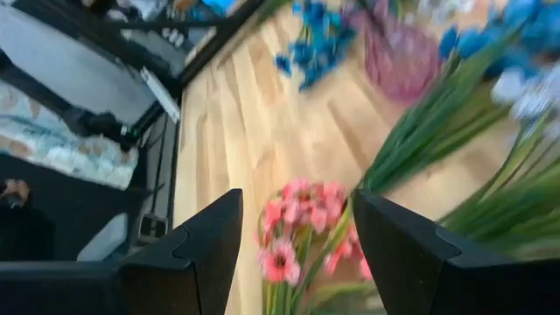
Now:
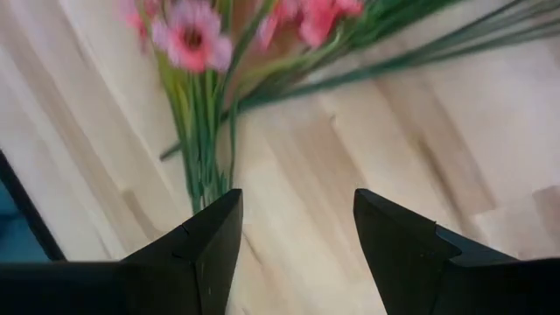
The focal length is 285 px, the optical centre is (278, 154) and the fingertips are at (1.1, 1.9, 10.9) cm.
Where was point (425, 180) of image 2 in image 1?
out of view
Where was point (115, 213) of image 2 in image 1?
out of view
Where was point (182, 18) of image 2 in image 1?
[277, 248]
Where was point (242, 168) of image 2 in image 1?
out of view
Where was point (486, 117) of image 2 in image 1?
out of view
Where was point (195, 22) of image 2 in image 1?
[284, 252]
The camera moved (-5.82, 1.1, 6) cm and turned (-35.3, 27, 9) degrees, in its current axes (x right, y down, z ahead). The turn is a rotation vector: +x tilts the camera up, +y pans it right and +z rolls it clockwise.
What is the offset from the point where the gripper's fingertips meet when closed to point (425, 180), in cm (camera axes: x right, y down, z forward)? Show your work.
In image 1: out of view, so can't triangulate
Depth ≈ 17.2 cm
Right of the camera = (x − centre x) × depth / focal length = (425 − 278) × 17.2 / 285 = 8.9 cm
Down from the camera = (y − centre y) × depth / focal length = (180 − 154) × 17.2 / 285 = 1.6 cm
Offset = (right, down, depth) − fingertips = (8.9, 1.6, 17.2) − (1.1, 1.9, 10.9) = (7.8, -0.3, 6.3) cm
Between the fingers? no
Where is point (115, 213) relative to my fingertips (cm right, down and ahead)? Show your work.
In image 1: out of view, so can't triangulate
Depth ≈ 24.3 cm
Right of the camera ≈ -14.1 cm
Down from the camera ≈ 5.0 cm
Offset = (right, down, depth) − fingertips = (-14.1, 5.0, 24.3) − (1.1, 1.9, 10.9) = (-15.2, 3.1, 13.4) cm
Between the fingers? no
